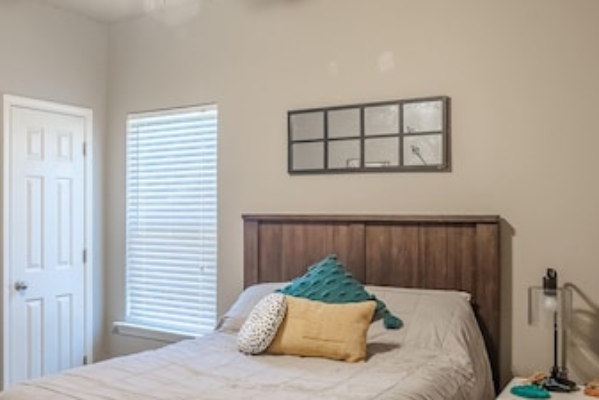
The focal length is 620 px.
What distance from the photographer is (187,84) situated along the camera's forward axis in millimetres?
4233

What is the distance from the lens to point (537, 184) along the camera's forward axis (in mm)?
3210

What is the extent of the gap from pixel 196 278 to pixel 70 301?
0.92 metres

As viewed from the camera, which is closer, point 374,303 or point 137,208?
point 374,303

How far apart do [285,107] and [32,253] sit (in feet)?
6.25

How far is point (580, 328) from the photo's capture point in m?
3.10

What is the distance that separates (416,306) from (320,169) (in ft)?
3.37

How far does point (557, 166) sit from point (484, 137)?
373 millimetres

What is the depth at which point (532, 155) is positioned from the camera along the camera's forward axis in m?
3.22

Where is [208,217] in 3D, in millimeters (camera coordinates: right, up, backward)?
(-623, -121, -4185)

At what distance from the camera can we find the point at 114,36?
180 inches

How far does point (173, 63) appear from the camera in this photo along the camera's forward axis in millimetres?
4305

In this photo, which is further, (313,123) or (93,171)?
(93,171)

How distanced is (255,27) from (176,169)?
1.11 meters

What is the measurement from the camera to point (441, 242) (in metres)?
3.34

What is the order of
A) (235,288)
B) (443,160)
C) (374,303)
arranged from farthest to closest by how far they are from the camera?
1. (235,288)
2. (443,160)
3. (374,303)

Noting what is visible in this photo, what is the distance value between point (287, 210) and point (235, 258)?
19.6 inches

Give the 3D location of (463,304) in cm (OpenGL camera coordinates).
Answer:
(79, -51, -312)

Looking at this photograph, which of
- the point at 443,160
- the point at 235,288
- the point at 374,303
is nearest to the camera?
the point at 374,303

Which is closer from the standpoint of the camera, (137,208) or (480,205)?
(480,205)

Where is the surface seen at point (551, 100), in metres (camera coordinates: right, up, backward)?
(1.22, 0.49, -3.18)

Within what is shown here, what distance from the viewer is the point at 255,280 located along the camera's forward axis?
384 cm

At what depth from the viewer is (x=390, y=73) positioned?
3572 millimetres
